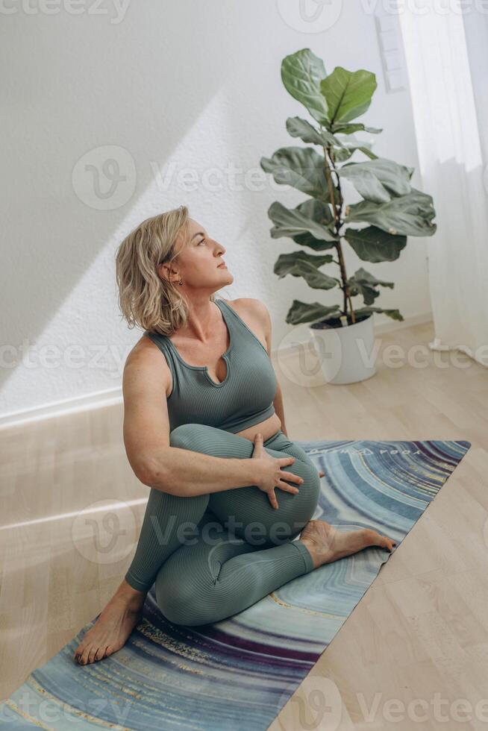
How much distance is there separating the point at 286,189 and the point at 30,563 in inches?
78.7

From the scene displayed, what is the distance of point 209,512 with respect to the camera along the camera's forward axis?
1790 mm

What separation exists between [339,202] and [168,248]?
51.2 inches

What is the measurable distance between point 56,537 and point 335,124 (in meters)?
1.72

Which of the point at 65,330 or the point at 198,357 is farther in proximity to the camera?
the point at 65,330

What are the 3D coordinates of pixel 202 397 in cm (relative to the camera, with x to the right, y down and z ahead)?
(-10, 7, 181)

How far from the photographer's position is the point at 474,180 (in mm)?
2678

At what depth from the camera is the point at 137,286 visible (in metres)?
1.82

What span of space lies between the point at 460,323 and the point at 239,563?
1.70 meters

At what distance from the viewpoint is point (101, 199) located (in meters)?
3.39

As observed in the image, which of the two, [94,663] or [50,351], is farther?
[50,351]

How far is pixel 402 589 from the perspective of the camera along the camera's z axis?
5.37 ft

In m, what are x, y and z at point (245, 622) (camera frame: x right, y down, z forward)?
(0.00, 0.55, 1.65)

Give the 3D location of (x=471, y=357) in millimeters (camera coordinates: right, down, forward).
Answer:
(865, -30, 2938)

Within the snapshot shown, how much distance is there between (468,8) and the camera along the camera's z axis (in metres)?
2.45

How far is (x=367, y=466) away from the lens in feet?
7.53

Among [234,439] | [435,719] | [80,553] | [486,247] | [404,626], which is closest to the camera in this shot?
[435,719]

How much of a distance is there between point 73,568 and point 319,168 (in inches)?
67.1

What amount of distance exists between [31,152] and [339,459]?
1.95 m

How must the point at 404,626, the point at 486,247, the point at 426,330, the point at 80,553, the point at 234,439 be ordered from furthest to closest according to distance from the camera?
1. the point at 426,330
2. the point at 486,247
3. the point at 80,553
4. the point at 234,439
5. the point at 404,626

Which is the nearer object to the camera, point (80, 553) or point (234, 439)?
point (234, 439)

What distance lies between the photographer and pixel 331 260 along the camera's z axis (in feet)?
9.89

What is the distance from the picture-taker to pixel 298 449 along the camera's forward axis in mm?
1917
